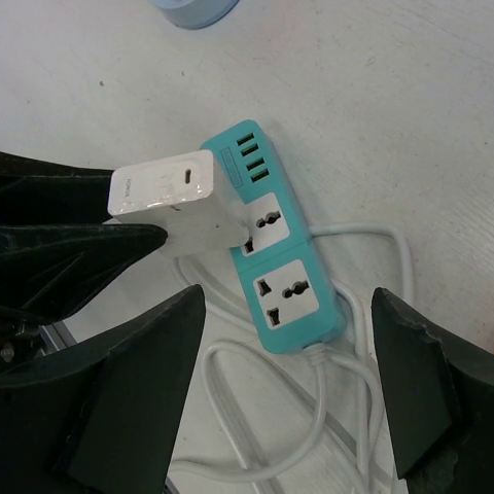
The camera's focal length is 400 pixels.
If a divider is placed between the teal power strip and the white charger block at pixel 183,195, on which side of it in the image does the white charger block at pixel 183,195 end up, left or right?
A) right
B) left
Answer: B
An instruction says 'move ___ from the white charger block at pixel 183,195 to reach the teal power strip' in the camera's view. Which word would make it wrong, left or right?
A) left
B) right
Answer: A
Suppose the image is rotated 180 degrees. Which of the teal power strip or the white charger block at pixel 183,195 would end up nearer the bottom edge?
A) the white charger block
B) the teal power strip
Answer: A
